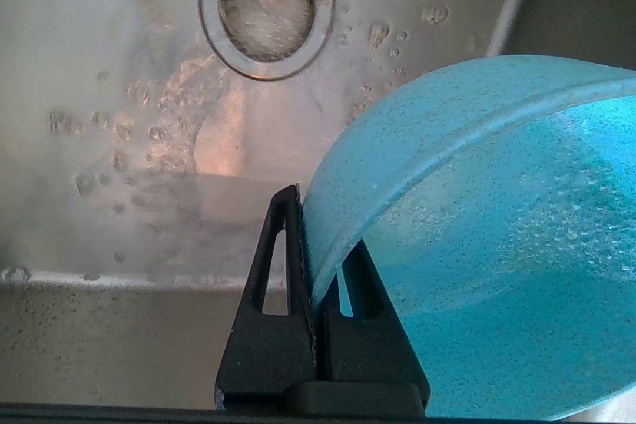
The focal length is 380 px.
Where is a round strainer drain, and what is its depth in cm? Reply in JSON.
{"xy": [265, 34], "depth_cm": 32.4}
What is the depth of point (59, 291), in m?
0.34
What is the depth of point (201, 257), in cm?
37.7
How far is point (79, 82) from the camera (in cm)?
29.9
